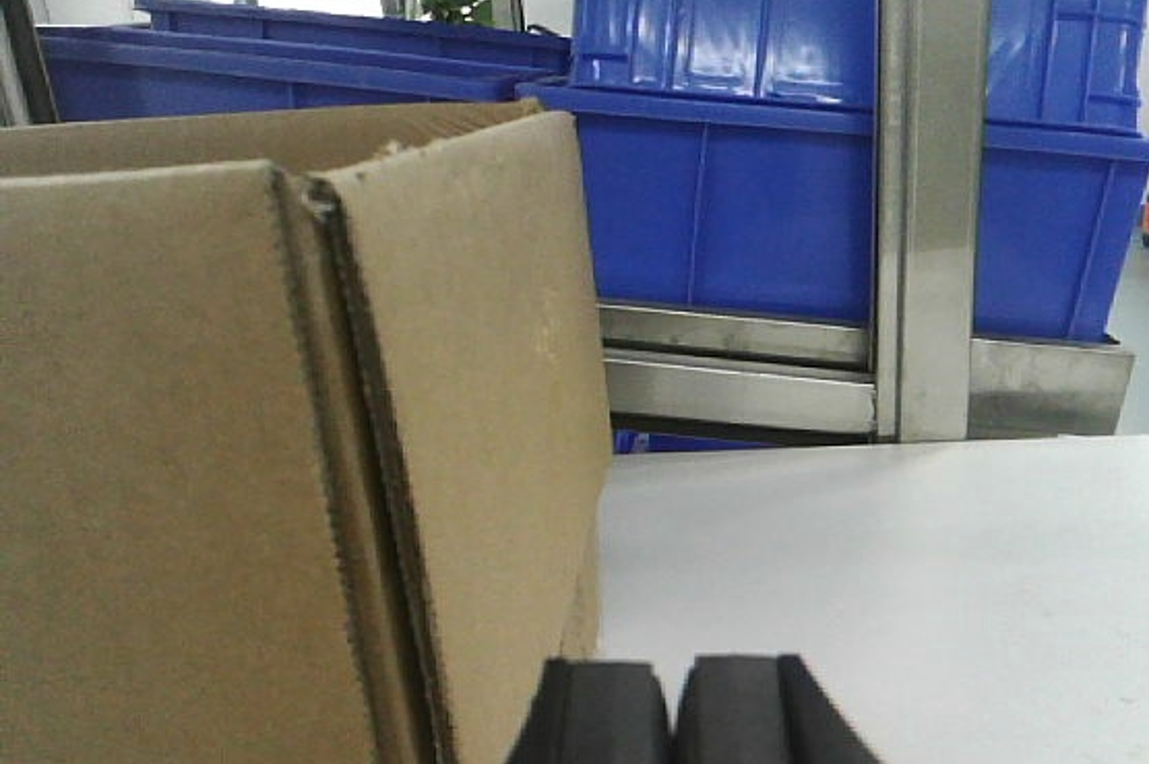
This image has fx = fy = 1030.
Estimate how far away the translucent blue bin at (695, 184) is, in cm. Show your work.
True size ≈ 14.1 cm
Endpoints: (685, 303), (703, 102)
Apparent size = √((703 − 685)² + (303 − 102)²) = 202 px
Distance from the camera = focal length × true size / apparent size = 1030 × 14.1 / 202 = 71.9 cm
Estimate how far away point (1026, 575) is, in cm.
54.6
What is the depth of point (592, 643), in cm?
47.9
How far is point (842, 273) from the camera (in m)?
0.733
